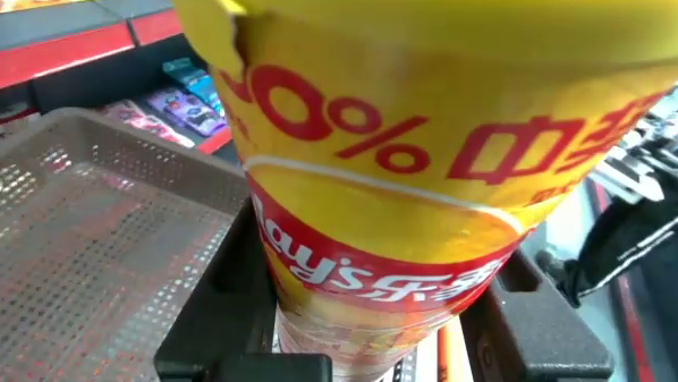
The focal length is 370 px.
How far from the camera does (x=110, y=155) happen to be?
1.768ft

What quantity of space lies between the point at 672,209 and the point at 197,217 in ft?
4.284

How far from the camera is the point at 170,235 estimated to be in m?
0.524

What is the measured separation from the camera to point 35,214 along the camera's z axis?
48.6cm

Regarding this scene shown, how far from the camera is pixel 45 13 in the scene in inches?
20.59

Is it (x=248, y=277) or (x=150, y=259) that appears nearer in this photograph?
(x=248, y=277)

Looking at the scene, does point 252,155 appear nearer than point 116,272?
Yes

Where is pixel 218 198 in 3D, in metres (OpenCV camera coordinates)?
(-0.180, 0.012, 0.555)

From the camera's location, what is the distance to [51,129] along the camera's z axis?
49.0cm

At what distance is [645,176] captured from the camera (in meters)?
1.226

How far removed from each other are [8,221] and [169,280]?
0.209 m

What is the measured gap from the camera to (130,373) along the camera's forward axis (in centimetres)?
39.7

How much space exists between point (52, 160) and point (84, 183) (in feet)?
0.164

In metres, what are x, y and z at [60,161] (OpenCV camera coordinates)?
(-0.386, -0.041, 0.513)

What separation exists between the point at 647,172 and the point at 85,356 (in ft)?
5.102

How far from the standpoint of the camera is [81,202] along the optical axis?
0.516m

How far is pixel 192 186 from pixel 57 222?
17.3cm

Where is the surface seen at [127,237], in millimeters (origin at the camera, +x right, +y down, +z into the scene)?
(-287, 63, 503)

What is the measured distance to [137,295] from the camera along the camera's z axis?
455 mm

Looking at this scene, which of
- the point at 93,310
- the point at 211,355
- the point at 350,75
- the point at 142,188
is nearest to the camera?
the point at 350,75

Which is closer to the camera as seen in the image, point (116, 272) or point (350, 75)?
point (350, 75)

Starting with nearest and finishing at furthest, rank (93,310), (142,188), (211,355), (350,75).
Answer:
1. (350,75)
2. (211,355)
3. (93,310)
4. (142,188)
